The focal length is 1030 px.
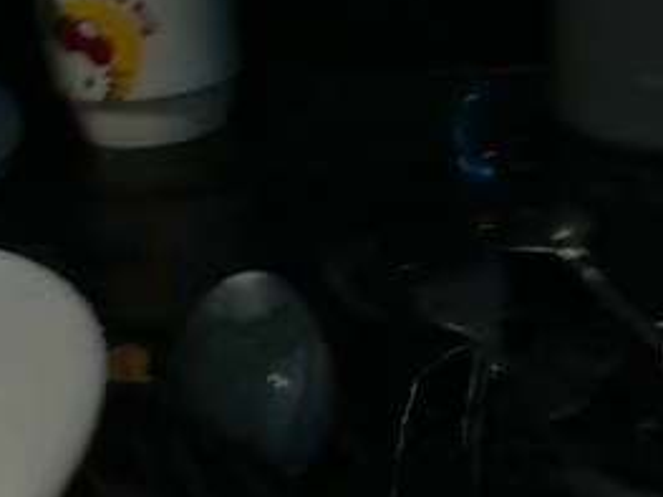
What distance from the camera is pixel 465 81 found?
1.695 ft

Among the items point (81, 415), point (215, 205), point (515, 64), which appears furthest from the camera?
point (515, 64)

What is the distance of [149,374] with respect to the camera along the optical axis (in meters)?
0.276

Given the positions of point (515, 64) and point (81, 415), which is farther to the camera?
point (515, 64)

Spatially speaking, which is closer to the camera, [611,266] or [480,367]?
[480,367]

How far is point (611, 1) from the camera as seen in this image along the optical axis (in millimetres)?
396

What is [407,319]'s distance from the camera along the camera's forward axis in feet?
0.930

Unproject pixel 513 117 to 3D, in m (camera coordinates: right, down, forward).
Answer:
(0.084, -0.061, 0.467)

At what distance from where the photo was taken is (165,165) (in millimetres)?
448

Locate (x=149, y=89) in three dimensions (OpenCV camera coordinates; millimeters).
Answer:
(-75, -68, 451)

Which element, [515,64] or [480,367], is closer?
[480,367]

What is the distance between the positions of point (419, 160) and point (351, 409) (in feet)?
0.633

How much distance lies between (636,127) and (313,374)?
21.9 centimetres

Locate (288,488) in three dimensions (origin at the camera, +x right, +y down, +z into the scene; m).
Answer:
(-0.008, 0.051, 0.229)

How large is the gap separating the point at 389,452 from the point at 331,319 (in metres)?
0.204

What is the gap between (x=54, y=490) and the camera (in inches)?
5.62

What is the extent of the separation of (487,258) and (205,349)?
0.091 metres

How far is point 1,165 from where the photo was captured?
1.459 ft

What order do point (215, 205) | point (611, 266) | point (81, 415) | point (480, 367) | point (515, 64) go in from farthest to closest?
point (515, 64) → point (215, 205) → point (611, 266) → point (81, 415) → point (480, 367)

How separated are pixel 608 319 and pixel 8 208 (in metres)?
0.244

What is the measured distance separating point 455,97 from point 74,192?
0.598ft

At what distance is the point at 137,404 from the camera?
0.848ft

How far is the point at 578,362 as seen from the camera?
0.263 m
